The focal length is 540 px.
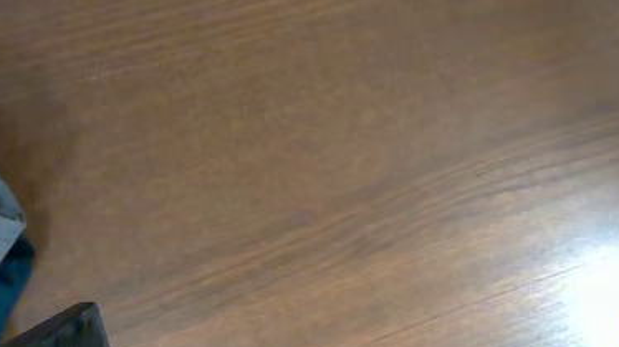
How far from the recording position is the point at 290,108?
378mm

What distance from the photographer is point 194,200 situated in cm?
38.2

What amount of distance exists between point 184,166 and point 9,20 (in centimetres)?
14.7

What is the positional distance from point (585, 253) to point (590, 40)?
163 millimetres

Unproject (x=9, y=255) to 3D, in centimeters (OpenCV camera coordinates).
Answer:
(-18.2, 4.9, 35.5)

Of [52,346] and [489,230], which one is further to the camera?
[489,230]

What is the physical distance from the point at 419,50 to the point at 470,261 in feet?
0.524

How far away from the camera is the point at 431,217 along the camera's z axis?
0.387 meters

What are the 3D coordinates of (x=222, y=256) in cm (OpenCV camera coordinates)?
(-5.8, 5.7, 38.5)

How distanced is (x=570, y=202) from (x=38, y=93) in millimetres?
383

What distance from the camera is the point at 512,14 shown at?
376mm

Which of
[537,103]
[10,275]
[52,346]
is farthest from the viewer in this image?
[537,103]

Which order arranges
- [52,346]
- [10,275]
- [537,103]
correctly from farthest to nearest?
[537,103] > [10,275] > [52,346]

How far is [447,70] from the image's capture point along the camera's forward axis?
37.8 centimetres

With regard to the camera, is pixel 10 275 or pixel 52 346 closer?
pixel 52 346

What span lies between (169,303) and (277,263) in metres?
0.077

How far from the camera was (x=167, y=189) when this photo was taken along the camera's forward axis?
1.250 ft

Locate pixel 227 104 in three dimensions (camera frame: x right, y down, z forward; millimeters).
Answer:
(-55, -48, 377)

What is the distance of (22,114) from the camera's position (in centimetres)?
37.5

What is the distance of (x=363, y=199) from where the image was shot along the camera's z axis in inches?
15.14

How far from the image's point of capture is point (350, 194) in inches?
15.12

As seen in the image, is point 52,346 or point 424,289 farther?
point 424,289

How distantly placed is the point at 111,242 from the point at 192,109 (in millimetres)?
104
